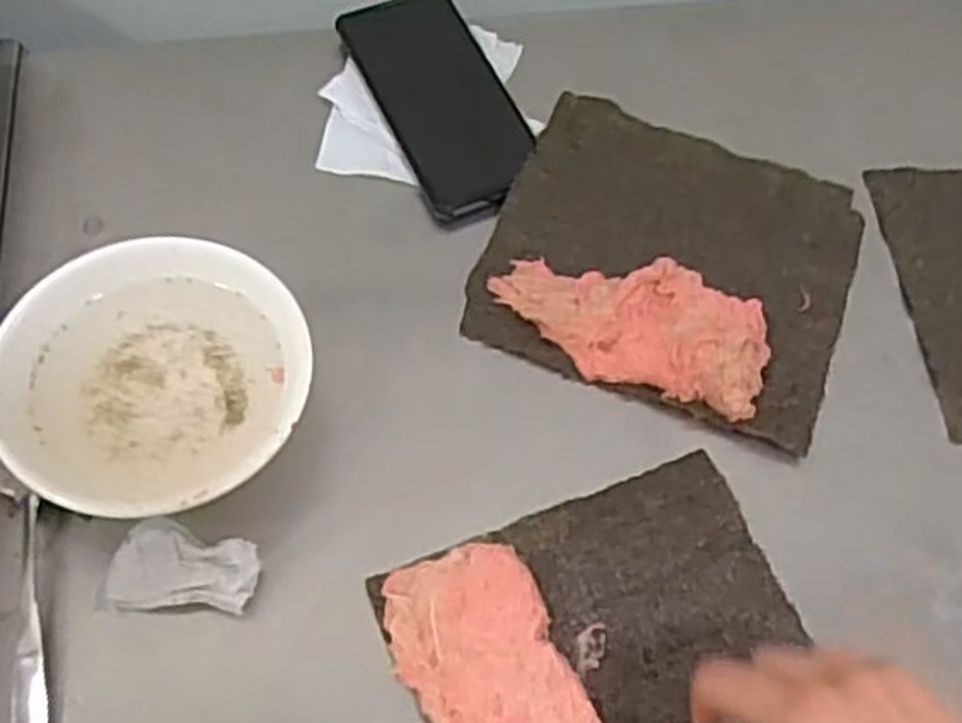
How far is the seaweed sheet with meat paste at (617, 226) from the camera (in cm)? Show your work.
Opposite edges: (501, 208), (839, 333)
True size: about 20.1 cm
Apparent size = sqrt((839 - 501)^2 + (333 - 208)^2) = 360 px
Focal length: about 960 px
Distance = focal length * true size / apparent size = 960 * 20.1 / 360 = 53.6 cm
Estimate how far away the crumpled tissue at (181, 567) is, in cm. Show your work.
Opposite edges: (110, 562), (261, 569)
True size: about 6.9 cm
Apparent size = sqrt((261 - 110)^2 + (569 - 562)^2) = 151 px
Distance = focal length * true size / apparent size = 960 * 6.9 / 151 = 43.9 cm
